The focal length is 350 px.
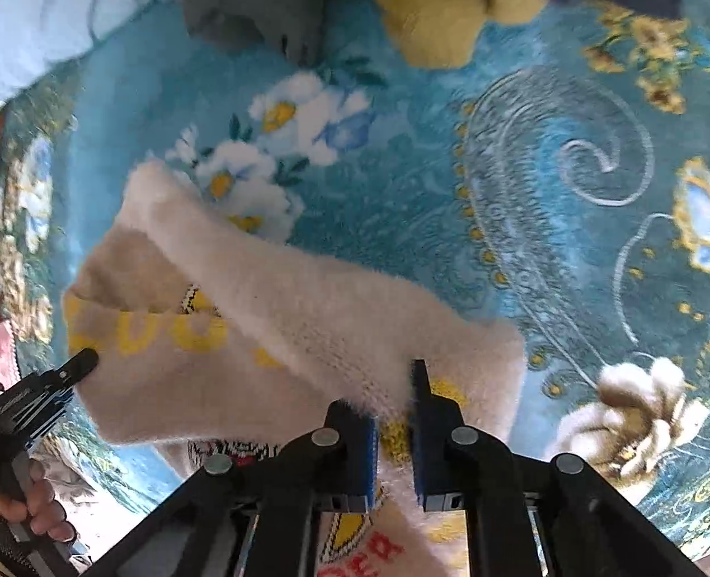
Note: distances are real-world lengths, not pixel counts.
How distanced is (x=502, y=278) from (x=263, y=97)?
0.21 metres

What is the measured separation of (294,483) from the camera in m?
0.07

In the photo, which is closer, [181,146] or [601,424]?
[601,424]

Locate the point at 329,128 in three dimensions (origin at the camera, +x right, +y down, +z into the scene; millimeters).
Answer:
(-19, -106, 212)

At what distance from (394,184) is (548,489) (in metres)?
0.18

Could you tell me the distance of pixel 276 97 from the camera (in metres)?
0.22

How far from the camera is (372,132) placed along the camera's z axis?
0.20 meters

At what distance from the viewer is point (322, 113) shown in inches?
8.30

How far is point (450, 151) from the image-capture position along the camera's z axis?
19.4cm

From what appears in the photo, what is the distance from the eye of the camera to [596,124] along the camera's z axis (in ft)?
0.53

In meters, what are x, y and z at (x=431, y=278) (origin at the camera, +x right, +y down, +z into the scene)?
(0.048, -0.006, 0.210)

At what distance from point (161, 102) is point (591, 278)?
0.38 meters

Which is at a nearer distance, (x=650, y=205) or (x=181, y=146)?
(x=650, y=205)

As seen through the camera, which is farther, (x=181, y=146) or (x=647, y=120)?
(x=181, y=146)

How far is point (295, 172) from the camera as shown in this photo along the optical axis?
0.732 feet

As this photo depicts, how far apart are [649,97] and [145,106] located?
0.43m

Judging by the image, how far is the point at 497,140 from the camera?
18.4 centimetres

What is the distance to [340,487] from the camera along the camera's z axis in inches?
2.89

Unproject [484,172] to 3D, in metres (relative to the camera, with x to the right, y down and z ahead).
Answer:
(0.078, -0.071, 0.190)

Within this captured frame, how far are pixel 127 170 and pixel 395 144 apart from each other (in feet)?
0.88

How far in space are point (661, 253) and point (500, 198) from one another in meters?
0.12
